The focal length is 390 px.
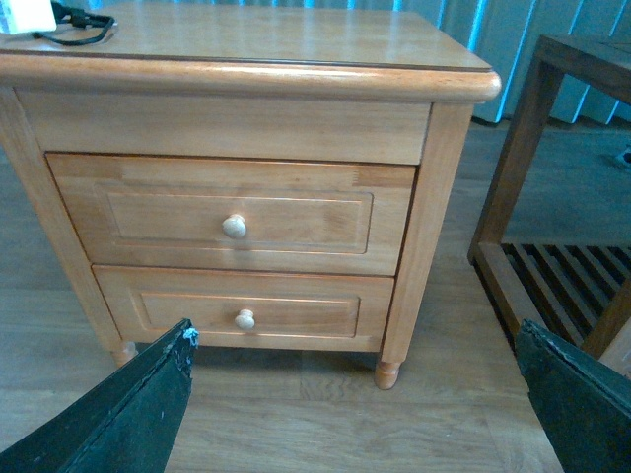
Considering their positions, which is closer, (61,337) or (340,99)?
(340,99)

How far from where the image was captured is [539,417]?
9.0 cm

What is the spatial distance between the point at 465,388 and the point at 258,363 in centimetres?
34.4

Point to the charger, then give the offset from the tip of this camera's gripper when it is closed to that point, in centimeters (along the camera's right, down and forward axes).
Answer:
(29, 15), offset (-26.5, -22.5, 24.9)

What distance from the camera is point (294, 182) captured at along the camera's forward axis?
39.8 centimetres

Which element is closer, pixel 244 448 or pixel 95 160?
pixel 95 160

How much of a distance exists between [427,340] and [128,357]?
0.502 metres

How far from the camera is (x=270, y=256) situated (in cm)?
45.8

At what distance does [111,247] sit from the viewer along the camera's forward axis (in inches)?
17.99

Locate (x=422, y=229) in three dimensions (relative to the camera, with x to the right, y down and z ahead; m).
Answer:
(0.116, -0.013, 0.427)

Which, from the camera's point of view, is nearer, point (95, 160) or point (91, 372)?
point (95, 160)

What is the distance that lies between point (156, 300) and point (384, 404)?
376 mm

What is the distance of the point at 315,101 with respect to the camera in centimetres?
34.4

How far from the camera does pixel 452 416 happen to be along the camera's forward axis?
1.961 ft

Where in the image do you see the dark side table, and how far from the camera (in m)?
[526,119], 0.671 m

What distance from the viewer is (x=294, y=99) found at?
13.50 inches

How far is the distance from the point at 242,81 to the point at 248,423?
48.5cm

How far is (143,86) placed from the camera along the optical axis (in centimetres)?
33.3

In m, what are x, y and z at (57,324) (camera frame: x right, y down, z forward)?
(-0.485, 0.156, 0.729)
